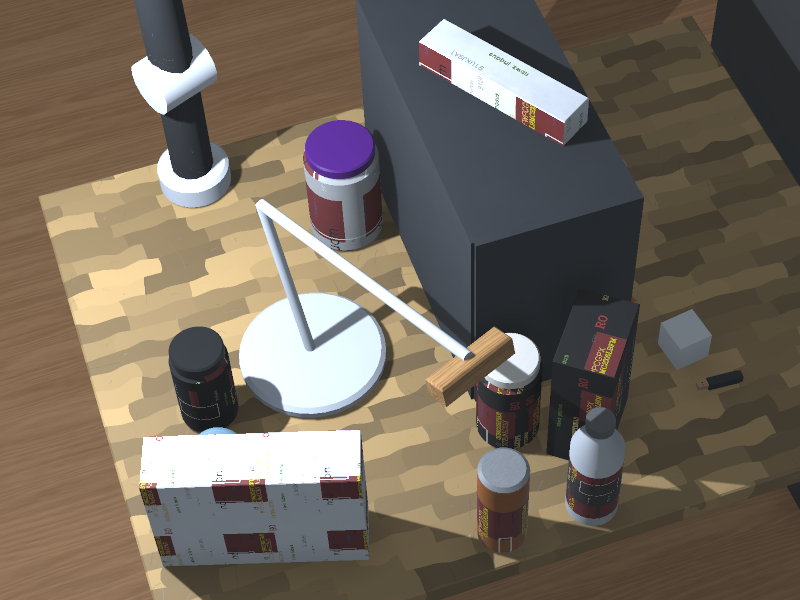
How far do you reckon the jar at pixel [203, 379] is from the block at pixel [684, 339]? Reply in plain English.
I'd say 0.53 m.

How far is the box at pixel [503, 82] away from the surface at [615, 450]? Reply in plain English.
About 0.39 m apart.

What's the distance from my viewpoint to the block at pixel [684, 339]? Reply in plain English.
The block at pixel [684, 339] sits about 1.93 m away.

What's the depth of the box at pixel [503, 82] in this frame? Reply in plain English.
The box at pixel [503, 82] sits about 1.79 m away.

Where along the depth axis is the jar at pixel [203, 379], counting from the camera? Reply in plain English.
Estimated at 1.84 m.

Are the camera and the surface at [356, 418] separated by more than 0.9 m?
Yes.

